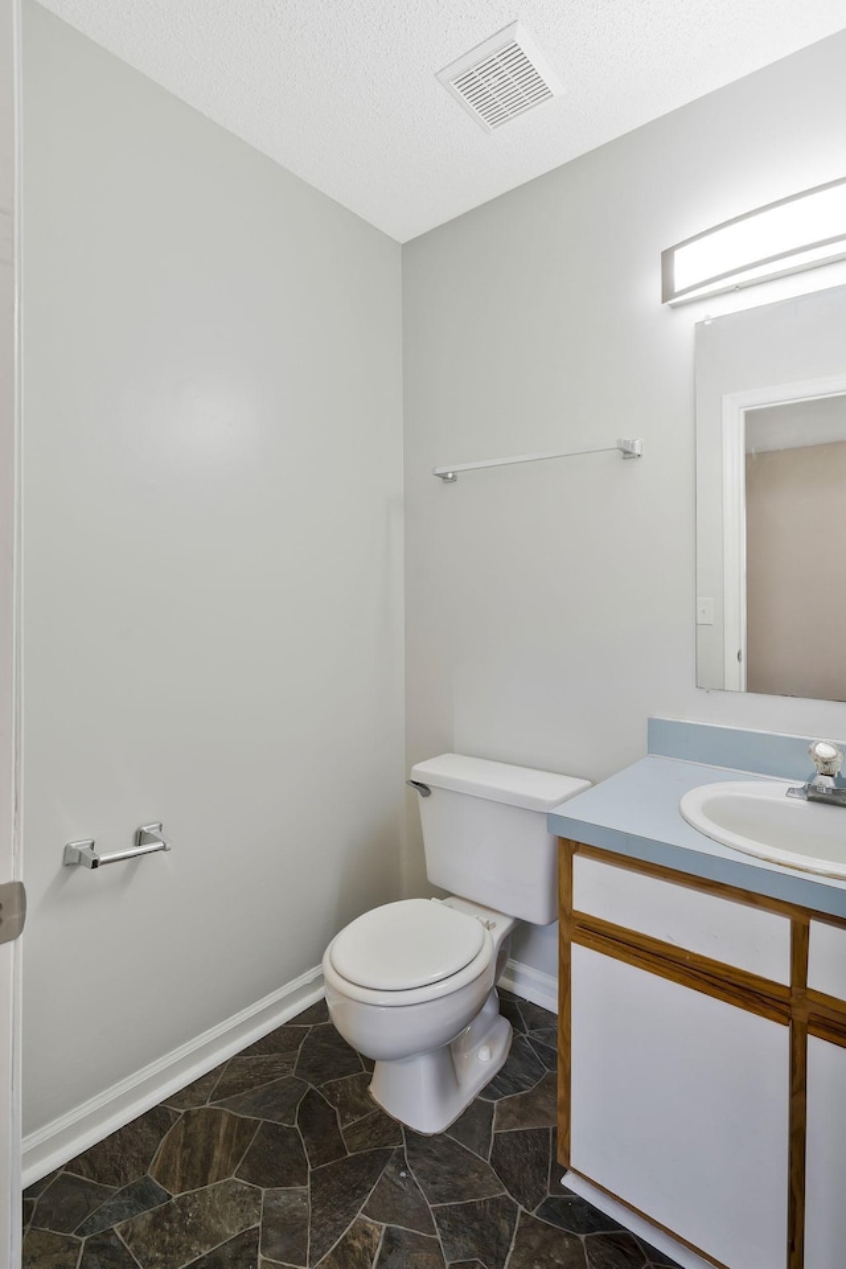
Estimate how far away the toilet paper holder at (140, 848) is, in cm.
153.2
